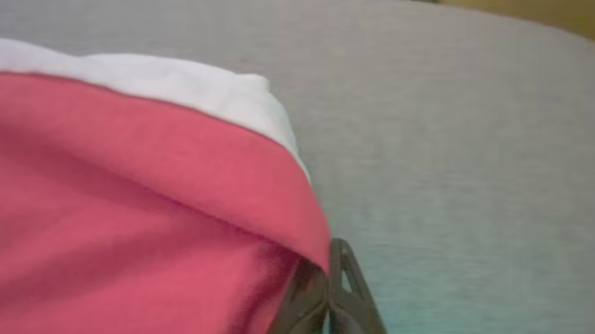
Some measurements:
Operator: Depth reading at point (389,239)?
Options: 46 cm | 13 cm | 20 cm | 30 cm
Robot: 13 cm
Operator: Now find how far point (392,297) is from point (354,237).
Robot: 3 cm.
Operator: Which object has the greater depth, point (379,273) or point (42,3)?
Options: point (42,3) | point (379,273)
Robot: point (42,3)
